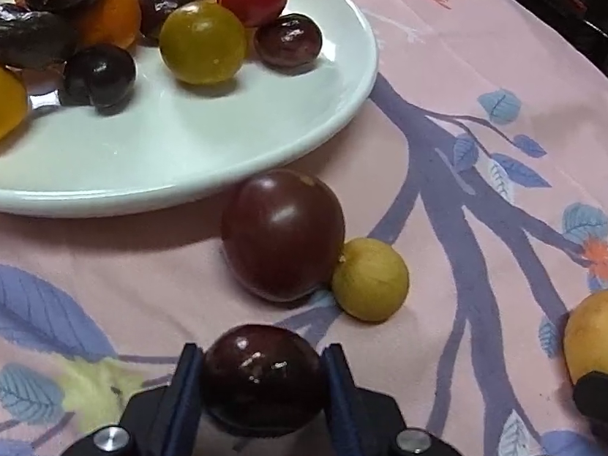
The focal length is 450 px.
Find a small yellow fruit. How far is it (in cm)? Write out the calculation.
Pixel: (371, 279)
Opposite edges: (358, 321), (384, 242)
Apparent size = √((384 - 358)² + (321 - 242)²) = 83 px
Physical size ≈ 2.6 cm
Depth = focal length × physical size / apparent size = 450 × 2.6 / 83 = 14.1 cm
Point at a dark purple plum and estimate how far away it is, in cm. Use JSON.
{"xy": [263, 380], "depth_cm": 10.1}
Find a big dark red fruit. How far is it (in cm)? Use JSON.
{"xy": [281, 234], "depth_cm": 12.6}
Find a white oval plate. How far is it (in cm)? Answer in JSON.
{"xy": [115, 157], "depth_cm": 16.7}
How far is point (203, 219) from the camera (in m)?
0.16
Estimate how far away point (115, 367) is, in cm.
12.5
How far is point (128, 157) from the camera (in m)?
0.17
